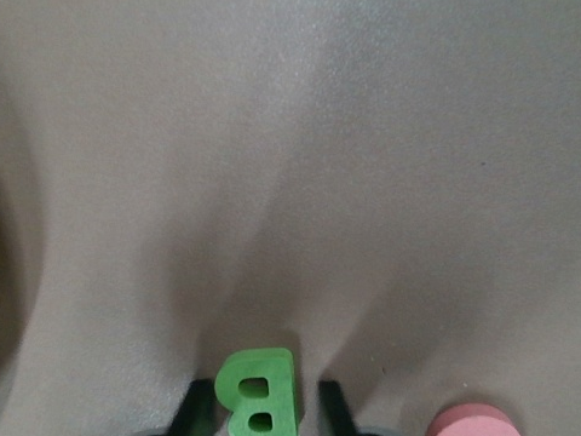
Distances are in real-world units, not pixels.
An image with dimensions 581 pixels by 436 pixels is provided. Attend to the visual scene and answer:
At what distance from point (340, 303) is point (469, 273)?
0.137 ft

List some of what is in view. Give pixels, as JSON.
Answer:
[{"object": "pink ring-shaped letter", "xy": [475, 435]}]

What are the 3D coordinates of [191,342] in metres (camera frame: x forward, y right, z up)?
(0.154, -0.033, -0.041)

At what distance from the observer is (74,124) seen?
14.8cm

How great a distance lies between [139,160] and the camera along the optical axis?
5.82 inches

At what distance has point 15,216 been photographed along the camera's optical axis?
152 mm

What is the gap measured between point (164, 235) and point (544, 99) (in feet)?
0.406

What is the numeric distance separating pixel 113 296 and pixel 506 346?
13.0cm

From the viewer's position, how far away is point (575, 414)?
151 millimetres

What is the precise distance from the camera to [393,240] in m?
0.146

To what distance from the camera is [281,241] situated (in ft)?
0.486

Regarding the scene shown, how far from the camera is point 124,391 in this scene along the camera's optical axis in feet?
0.518

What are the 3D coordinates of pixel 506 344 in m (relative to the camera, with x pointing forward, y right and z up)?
(0.149, 0.070, -0.041)

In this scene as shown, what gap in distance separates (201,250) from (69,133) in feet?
0.180

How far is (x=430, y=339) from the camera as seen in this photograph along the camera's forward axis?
0.491ft
